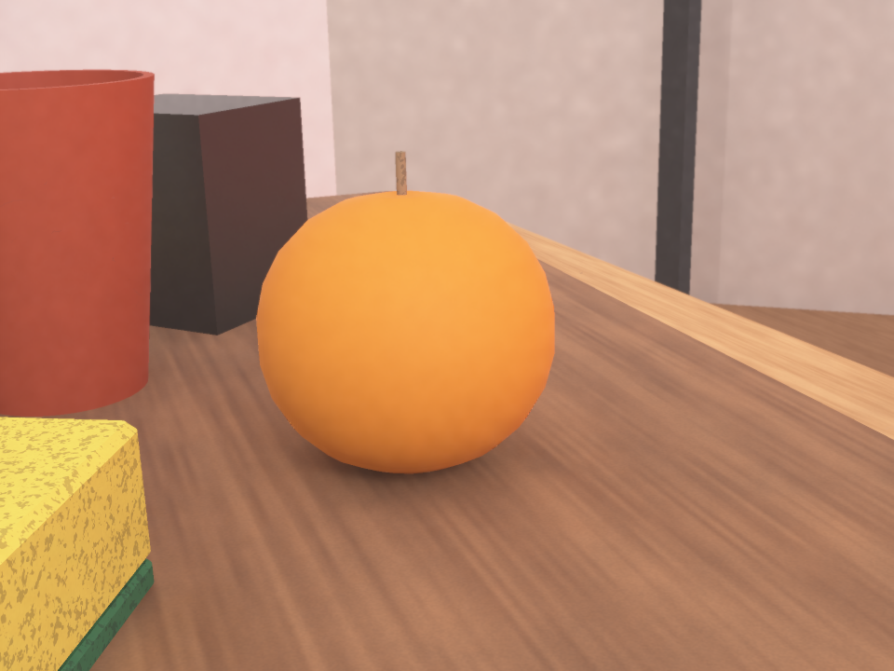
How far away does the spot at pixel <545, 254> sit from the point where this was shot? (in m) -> 0.5 m
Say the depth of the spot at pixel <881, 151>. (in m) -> 2.7 m
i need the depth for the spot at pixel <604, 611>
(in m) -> 0.2 m
